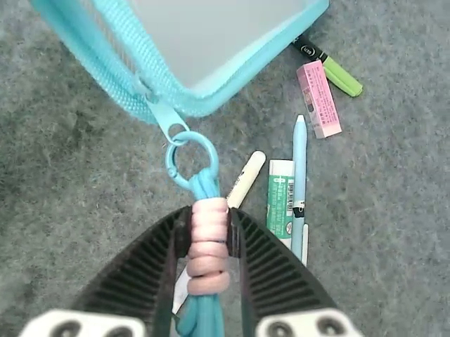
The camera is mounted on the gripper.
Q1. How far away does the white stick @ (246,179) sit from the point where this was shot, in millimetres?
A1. 250 mm.

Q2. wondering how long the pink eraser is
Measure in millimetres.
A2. 62 mm.

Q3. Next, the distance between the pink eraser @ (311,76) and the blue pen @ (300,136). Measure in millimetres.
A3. 49 mm.

